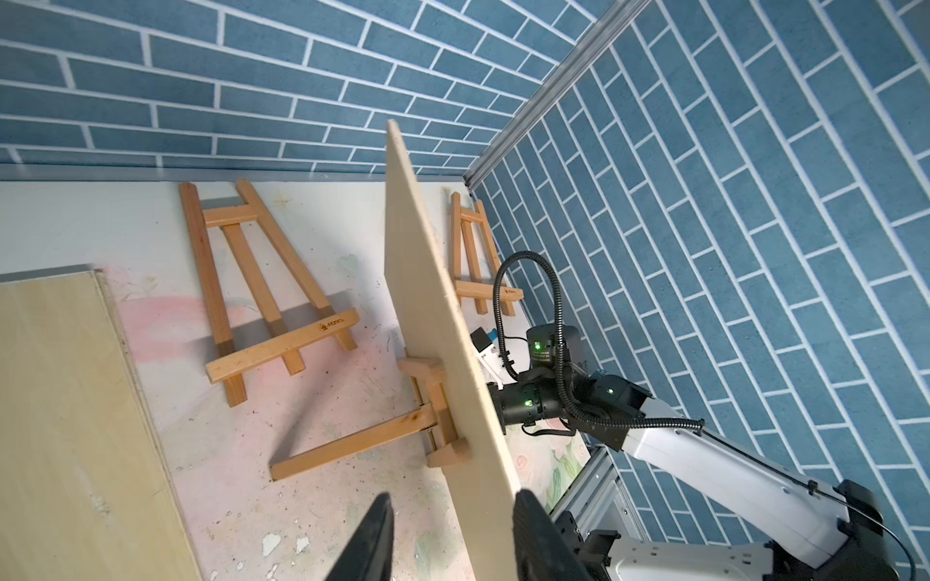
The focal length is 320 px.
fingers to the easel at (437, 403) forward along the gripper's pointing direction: 196 mm
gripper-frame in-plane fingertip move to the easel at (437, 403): Left 17 mm and down 141 mm
